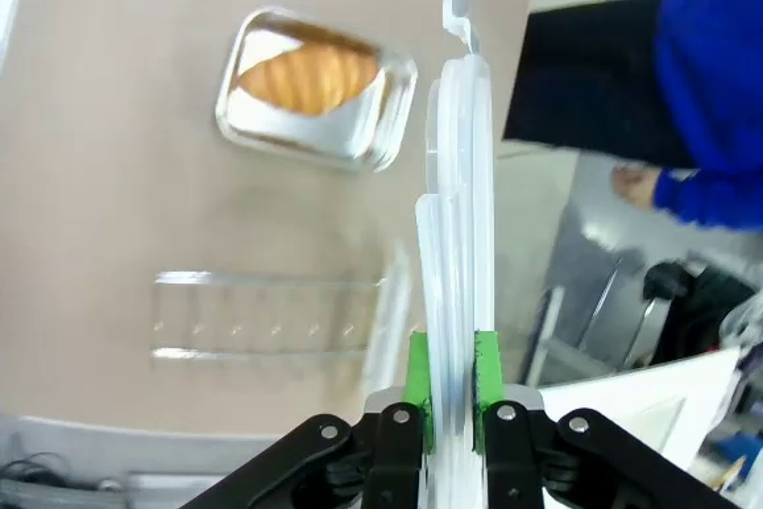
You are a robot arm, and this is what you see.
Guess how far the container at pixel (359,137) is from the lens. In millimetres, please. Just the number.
500
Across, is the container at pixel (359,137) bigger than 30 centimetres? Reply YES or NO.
NO
